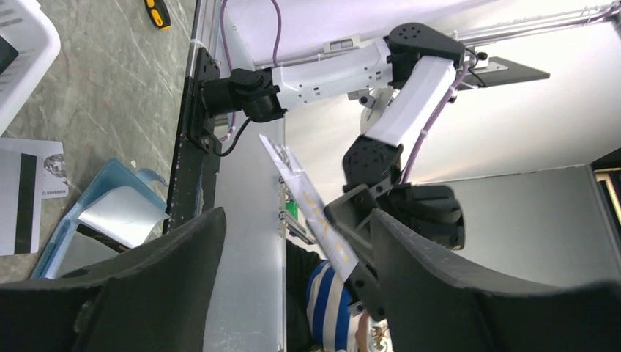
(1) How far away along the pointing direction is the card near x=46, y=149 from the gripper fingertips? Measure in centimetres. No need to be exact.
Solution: ~12 cm
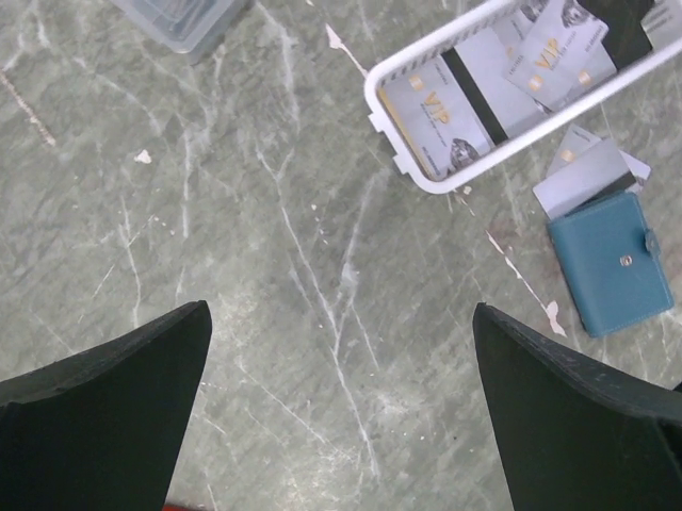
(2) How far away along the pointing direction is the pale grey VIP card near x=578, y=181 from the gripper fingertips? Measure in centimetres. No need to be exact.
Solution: ~22 cm
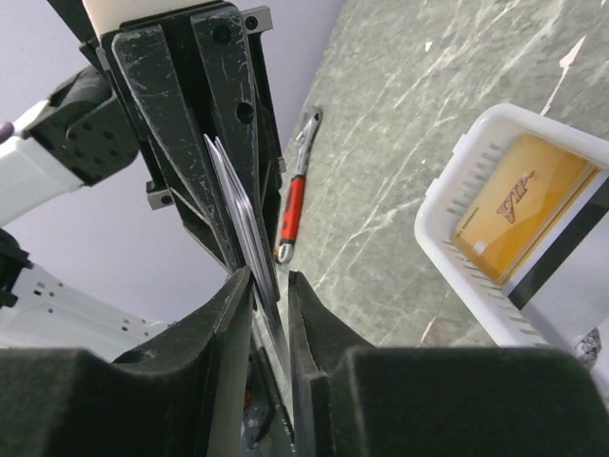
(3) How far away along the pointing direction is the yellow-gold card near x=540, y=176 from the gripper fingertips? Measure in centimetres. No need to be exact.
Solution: ~10 cm
